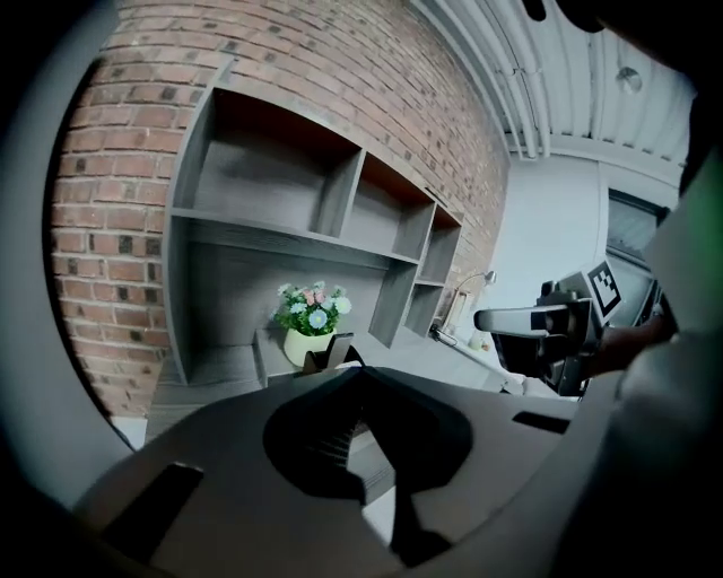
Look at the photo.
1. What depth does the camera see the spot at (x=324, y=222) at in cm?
40.4
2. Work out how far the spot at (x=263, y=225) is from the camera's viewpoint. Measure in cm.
25.6
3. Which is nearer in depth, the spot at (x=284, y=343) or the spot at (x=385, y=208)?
spot at (x=284, y=343)
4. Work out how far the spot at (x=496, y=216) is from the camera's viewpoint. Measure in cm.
136.5
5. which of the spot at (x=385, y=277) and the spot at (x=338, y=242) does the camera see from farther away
spot at (x=385, y=277)
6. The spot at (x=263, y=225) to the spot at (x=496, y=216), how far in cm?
197.1
